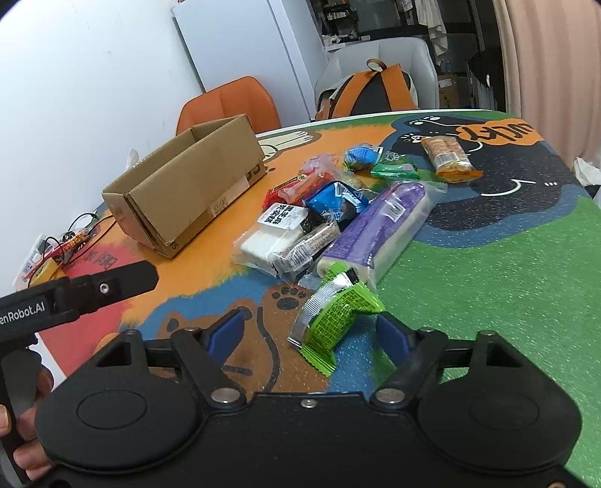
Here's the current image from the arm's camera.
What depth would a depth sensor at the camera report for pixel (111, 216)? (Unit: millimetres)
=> 590mm
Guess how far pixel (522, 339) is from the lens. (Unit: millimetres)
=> 128mm
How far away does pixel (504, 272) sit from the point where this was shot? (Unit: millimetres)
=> 169mm
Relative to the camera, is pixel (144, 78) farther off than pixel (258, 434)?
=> Yes
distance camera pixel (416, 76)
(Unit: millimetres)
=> 704mm
